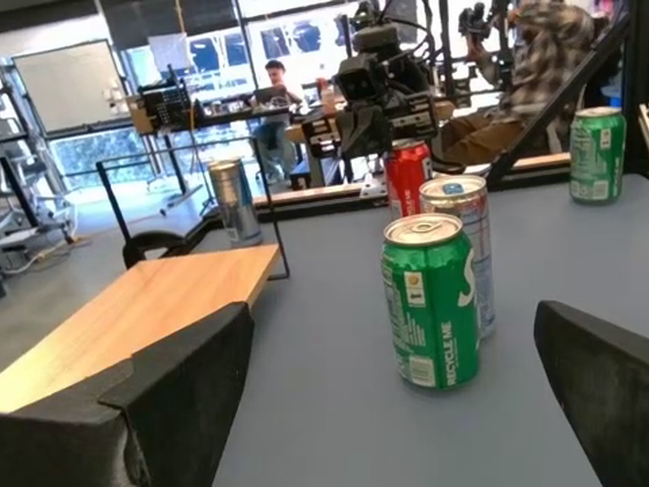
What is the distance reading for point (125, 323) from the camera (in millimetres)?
429

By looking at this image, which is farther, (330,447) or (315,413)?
(315,413)

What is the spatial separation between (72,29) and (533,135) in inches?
173.86

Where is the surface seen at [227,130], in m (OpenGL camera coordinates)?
(-0.780, 0.920, -3.627)

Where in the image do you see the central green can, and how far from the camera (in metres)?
(430, 305), 0.292 metres

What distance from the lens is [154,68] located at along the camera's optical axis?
152.51 inches

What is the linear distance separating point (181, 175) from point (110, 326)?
3.576 meters

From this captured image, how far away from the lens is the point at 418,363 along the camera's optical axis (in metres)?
0.316

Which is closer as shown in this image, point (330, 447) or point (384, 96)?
point (330, 447)

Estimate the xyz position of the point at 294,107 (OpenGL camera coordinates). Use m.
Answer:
(-0.219, 1.006, -3.268)

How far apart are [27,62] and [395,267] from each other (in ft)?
15.385

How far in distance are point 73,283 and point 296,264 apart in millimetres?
2975

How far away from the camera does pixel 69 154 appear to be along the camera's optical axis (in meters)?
4.197

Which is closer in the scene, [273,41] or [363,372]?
[363,372]

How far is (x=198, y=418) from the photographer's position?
0.080 meters

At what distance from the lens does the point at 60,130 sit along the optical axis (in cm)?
407.0

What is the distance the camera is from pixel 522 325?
377 millimetres

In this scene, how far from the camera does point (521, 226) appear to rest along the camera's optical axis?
569 mm
